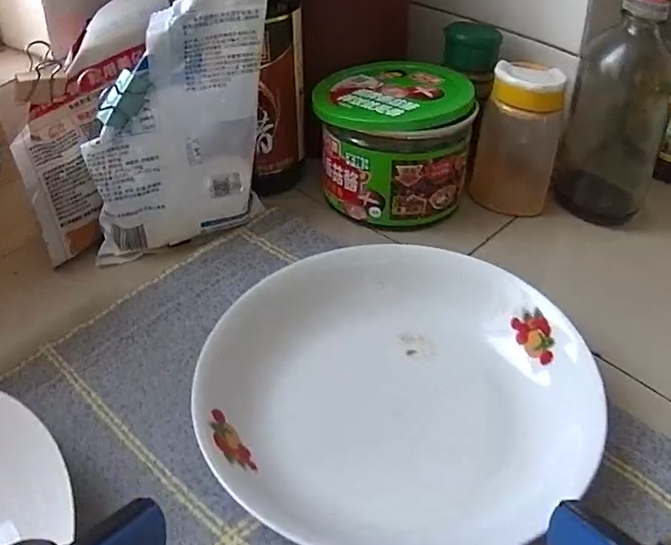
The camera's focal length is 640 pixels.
What depth would a depth sensor at the camera report for pixel column 259, row 302 (cm)? -> 31.0 centimetres.
Depth to pixel column 126, row 207, please. Use cm. -> 36.2 centimetres.
Quick check: how far is pixel column 590, row 100 from pixel column 476, row 333 (cm)? -> 17.9 centimetres.
